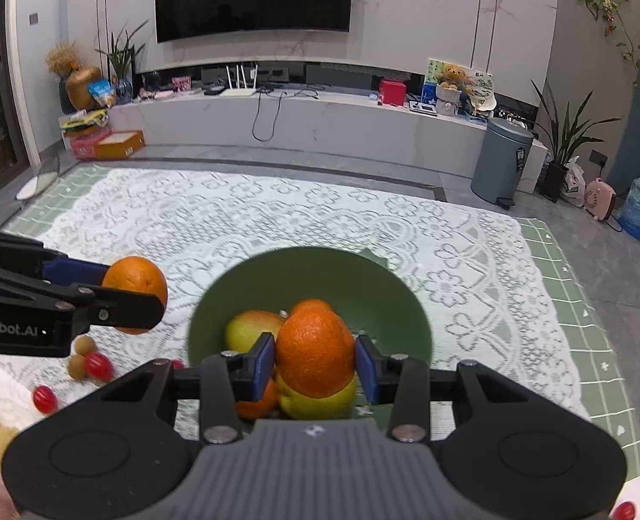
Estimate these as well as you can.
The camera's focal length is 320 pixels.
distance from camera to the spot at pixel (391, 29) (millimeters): 1426
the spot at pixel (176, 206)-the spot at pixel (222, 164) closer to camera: spot at pixel (176, 206)
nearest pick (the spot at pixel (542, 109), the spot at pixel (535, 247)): spot at pixel (535, 247)
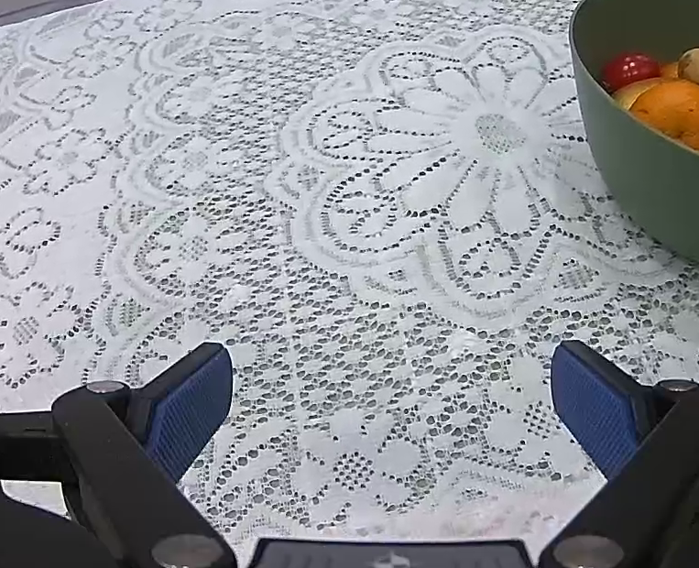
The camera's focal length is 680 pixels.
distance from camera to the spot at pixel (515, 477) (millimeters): 243
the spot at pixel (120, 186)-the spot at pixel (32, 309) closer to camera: spot at pixel (32, 309)
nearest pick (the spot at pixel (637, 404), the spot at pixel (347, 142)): spot at pixel (637, 404)
